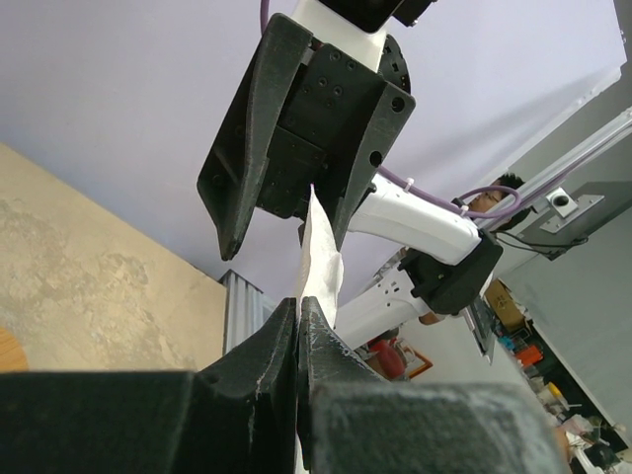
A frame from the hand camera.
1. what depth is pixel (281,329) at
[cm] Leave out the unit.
10.6
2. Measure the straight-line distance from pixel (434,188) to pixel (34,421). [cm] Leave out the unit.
86.9
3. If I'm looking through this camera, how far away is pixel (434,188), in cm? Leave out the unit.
84.6
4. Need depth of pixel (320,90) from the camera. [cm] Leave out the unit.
21.1
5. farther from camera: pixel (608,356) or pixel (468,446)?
pixel (608,356)
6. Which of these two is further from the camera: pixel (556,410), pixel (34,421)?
pixel (556,410)
